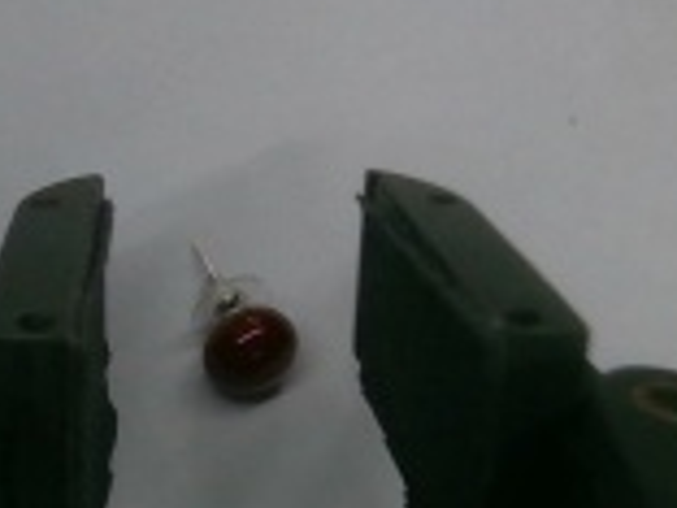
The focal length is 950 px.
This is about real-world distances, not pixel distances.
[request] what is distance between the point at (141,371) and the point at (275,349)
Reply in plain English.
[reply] The actual distance between the point at (141,371) and the point at (275,349) is close to 0.7 inches.
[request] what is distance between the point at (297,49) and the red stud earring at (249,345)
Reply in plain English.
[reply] The actual distance between the point at (297,49) and the red stud earring at (249,345) is close to 1.8 inches.
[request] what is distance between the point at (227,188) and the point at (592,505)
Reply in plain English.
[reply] The actual distance between the point at (227,188) and the point at (592,505) is close to 2.7 inches.
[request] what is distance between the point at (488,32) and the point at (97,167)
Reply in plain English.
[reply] The actual distance between the point at (488,32) and the point at (97,167) is close to 2.4 inches.
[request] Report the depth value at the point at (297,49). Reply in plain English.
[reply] The distance between the lens and the point at (297,49) is 5.3 inches.
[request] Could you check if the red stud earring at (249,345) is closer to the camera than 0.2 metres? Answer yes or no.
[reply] Yes
